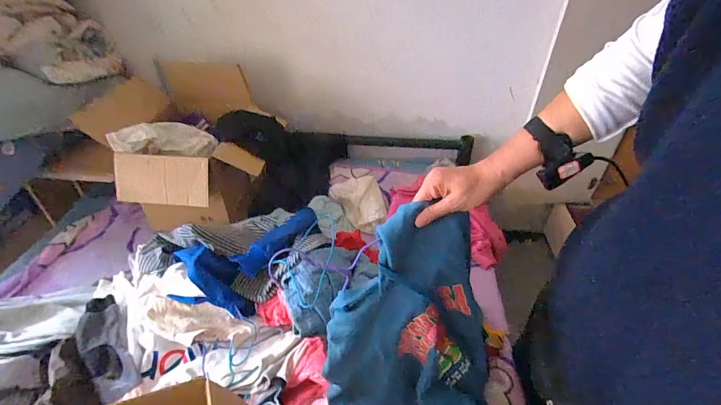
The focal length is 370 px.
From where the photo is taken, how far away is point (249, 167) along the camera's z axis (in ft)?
3.706

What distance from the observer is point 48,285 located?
3.571 feet

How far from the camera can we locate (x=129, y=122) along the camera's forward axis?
1283 mm

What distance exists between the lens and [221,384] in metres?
0.794

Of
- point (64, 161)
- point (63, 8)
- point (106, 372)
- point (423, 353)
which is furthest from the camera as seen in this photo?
point (63, 8)

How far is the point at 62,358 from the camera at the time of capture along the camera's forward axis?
2.664 feet

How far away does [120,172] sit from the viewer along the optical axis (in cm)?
109.0

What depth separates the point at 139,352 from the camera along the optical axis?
83.6 centimetres

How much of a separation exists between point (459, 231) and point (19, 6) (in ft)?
4.622

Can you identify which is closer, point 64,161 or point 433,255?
point 433,255

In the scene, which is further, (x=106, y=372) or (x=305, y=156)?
(x=305, y=156)

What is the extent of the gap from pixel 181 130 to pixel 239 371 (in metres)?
0.845

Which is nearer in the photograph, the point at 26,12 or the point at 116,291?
the point at 116,291

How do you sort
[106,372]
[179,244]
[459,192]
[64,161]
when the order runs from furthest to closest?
[64,161] → [179,244] → [106,372] → [459,192]

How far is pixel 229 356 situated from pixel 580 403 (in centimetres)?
68.2

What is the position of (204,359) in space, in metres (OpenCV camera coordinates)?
(-0.351, 0.353, 0.832)

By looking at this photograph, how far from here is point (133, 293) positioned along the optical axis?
95.5 centimetres

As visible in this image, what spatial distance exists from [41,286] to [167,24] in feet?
3.487

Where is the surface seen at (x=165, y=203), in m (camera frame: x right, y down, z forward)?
(-0.588, 0.002, 1.112)

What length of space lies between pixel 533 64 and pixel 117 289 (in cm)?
150.7

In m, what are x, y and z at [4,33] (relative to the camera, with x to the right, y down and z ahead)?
(-0.987, -0.469, 1.027)

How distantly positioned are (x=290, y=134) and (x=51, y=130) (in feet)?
2.466

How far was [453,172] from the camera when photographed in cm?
53.3
